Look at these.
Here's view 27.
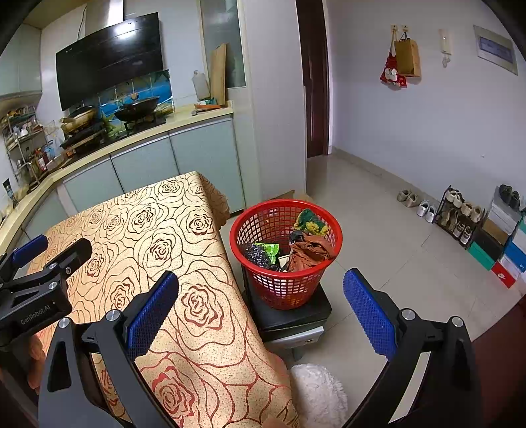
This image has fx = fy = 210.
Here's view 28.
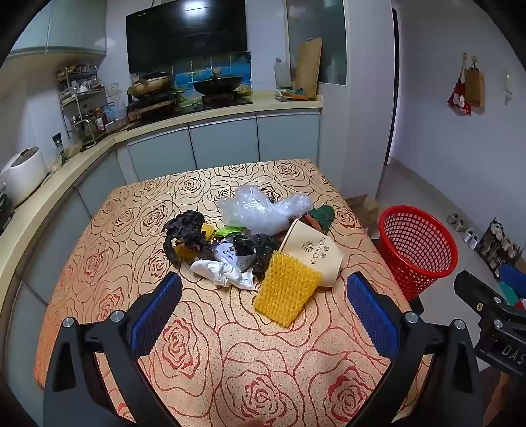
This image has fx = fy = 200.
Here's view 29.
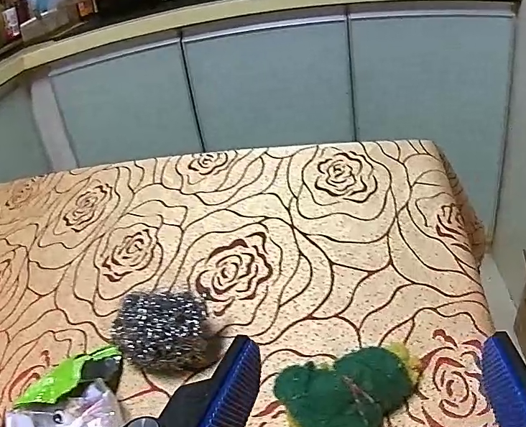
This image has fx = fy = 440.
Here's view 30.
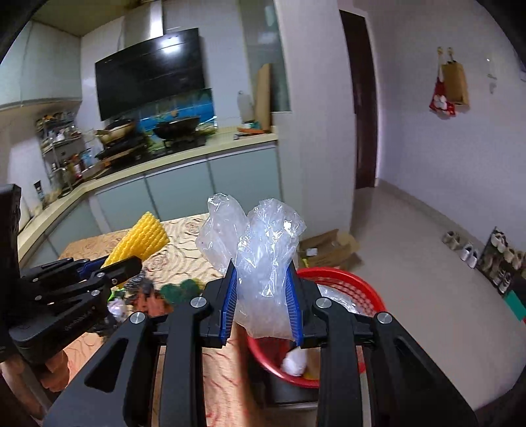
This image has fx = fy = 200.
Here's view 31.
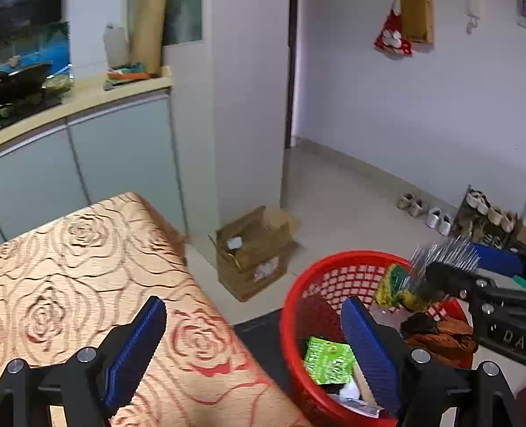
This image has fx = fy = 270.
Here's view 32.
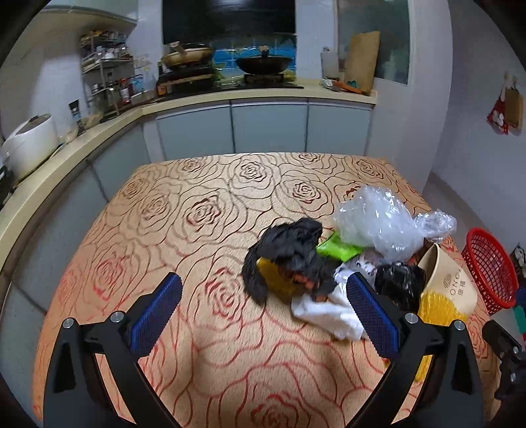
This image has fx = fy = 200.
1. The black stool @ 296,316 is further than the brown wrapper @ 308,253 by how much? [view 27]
8.6 cm
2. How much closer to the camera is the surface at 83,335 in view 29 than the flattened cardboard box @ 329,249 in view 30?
74.3 cm
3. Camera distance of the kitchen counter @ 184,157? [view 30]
96.5 cm
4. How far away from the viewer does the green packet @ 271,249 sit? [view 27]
43.0 cm
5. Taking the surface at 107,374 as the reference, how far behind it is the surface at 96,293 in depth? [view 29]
7.2 cm
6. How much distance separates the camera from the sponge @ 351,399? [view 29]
18.1 cm
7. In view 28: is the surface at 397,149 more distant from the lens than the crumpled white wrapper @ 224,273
Yes
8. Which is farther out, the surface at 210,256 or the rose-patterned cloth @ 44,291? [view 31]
The surface at 210,256
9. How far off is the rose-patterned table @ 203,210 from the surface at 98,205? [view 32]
46.3 cm
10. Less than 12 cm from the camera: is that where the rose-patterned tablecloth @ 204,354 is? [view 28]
No
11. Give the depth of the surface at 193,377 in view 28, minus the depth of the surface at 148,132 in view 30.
-112.4 cm
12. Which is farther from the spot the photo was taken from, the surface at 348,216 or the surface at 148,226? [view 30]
The surface at 348,216
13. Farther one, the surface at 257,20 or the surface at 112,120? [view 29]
The surface at 112,120
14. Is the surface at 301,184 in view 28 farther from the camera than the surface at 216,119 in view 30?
No
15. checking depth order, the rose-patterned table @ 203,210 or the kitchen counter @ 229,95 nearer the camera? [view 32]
The rose-patterned table
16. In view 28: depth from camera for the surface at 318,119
105.9 cm
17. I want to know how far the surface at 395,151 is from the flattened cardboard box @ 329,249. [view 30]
149.3 cm
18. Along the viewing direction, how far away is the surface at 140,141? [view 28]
88.5 cm
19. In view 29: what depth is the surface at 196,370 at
24.4 cm
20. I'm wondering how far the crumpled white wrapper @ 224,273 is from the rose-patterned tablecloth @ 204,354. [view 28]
11.0 cm
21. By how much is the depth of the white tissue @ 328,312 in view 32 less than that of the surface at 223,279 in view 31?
92.1 cm
